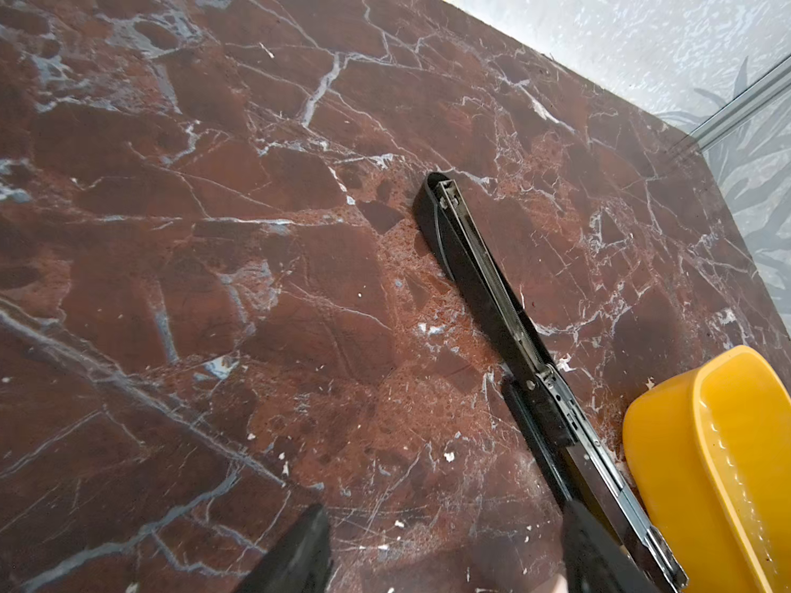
[request] How far is the yellow bin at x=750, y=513 from the end effector fingertips (cm)? Number only.
[reply] 37.2
